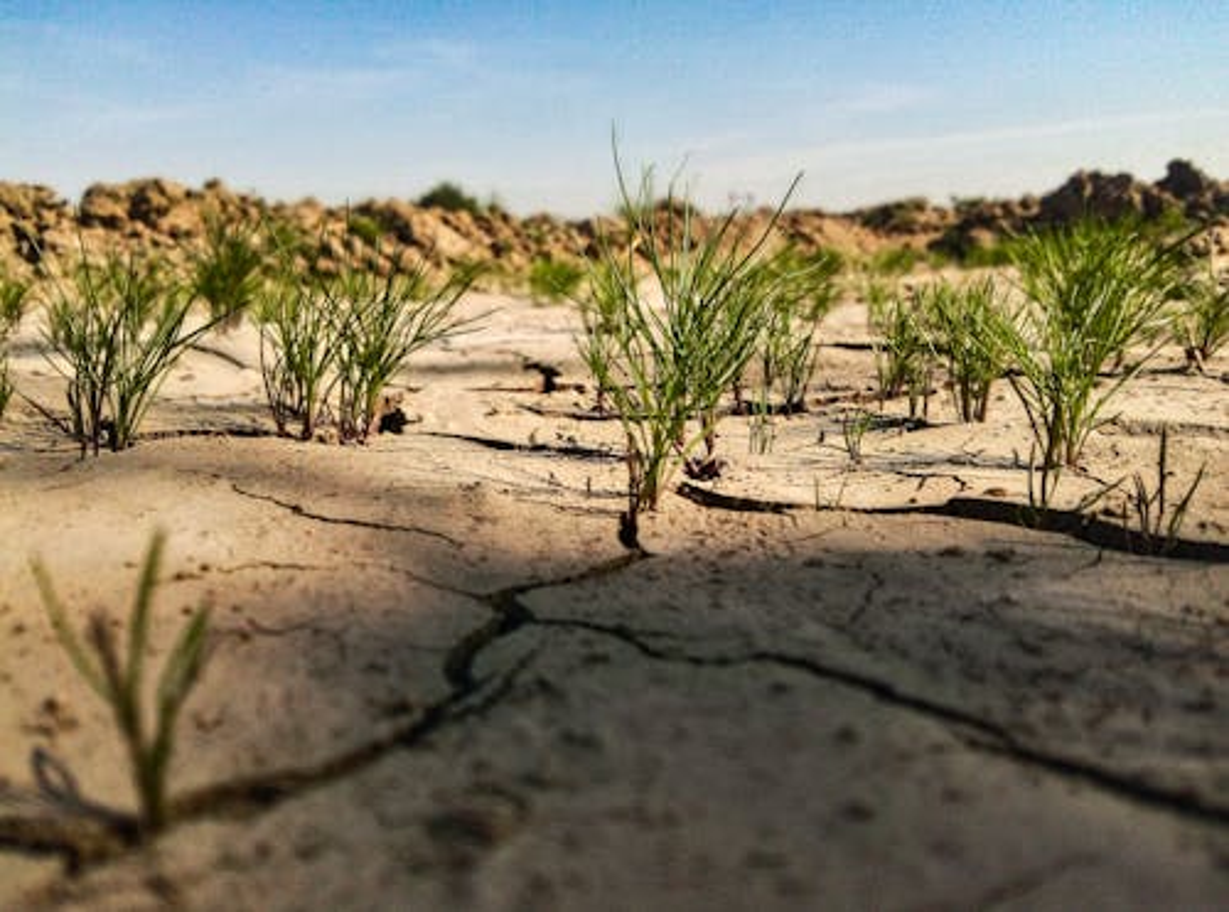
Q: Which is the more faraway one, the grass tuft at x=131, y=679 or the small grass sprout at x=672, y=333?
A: The small grass sprout is farther.
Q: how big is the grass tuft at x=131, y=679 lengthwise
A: I'd put the grass tuft at x=131, y=679 at 2.8 inches.
